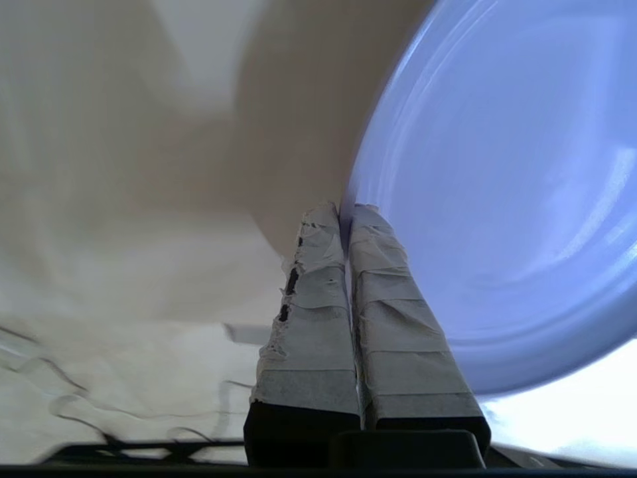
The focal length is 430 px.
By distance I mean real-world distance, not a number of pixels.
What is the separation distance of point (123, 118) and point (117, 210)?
41mm

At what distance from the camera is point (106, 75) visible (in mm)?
155

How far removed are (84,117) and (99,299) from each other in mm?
89

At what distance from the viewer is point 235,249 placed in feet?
0.645

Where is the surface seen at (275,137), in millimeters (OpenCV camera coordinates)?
(-17, -40, 171)

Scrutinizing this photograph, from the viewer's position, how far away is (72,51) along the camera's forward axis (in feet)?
0.493

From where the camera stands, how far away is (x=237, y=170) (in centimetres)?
17.8

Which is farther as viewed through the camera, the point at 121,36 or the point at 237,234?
the point at 237,234

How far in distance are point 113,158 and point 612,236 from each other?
0.227 meters

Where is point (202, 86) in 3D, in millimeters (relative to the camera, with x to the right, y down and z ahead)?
(-43, -56, 159)

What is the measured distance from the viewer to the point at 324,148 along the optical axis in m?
0.174

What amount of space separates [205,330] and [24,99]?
0.421 feet

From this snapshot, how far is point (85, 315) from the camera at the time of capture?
0.694 ft

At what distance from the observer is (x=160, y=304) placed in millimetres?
210

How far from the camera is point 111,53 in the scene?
151 millimetres

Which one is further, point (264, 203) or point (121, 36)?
point (264, 203)

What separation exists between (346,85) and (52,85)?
0.356 ft

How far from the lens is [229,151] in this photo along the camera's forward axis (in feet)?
0.568

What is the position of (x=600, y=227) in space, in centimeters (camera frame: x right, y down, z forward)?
(13.1, -0.5, 20.3)

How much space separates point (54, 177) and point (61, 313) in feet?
0.245
